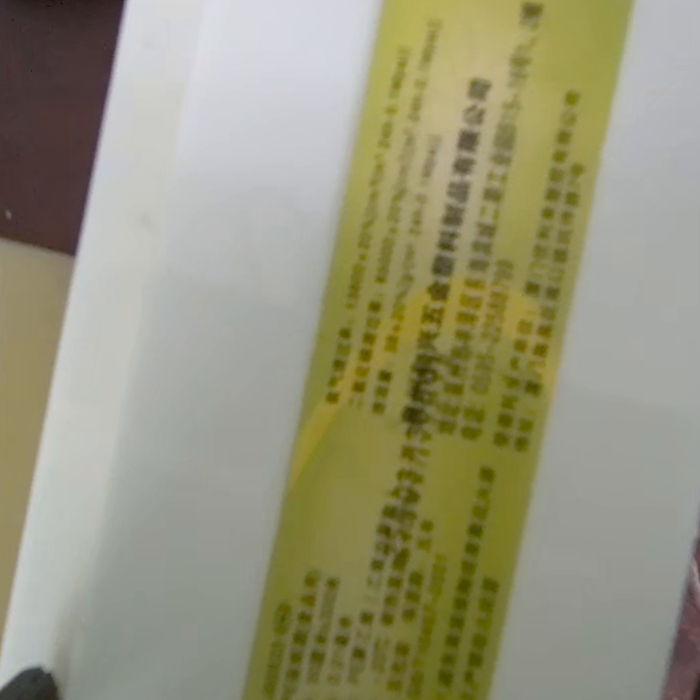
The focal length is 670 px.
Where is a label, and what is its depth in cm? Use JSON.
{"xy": [499, 40], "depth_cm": 8.3}
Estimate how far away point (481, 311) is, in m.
0.083
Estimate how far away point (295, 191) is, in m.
0.084
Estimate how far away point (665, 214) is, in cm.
8.3
